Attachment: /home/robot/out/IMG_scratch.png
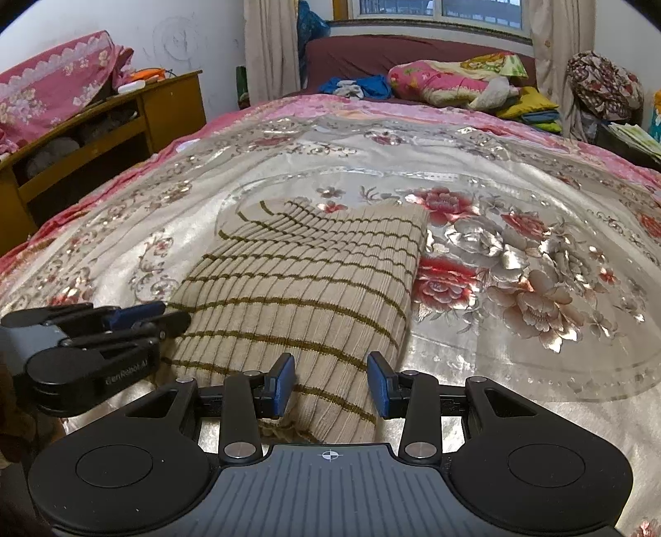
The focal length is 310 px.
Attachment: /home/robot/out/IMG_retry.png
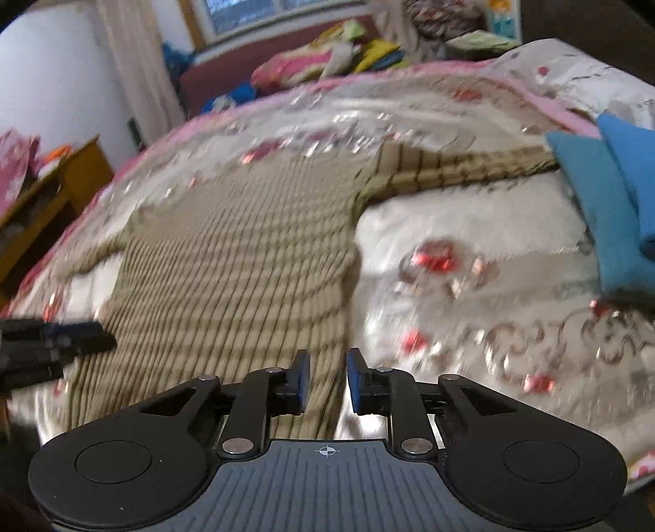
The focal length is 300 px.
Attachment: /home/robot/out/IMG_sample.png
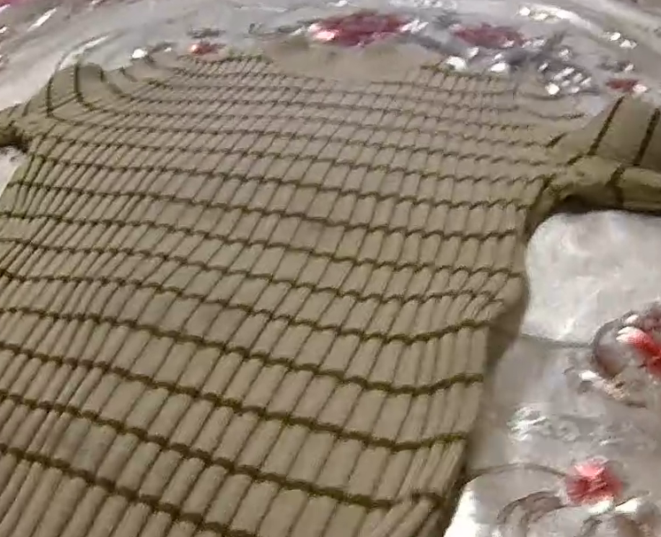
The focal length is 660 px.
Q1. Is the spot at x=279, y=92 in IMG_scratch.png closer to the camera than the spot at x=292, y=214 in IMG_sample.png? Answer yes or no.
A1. No

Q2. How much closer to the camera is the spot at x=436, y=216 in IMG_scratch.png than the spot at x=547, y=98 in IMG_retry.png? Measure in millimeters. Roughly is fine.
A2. 111 millimetres

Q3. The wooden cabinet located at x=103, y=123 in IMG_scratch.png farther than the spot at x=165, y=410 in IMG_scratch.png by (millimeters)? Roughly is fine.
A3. 786 millimetres

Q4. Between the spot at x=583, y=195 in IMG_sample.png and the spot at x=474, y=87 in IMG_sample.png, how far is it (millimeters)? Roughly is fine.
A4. 178 millimetres

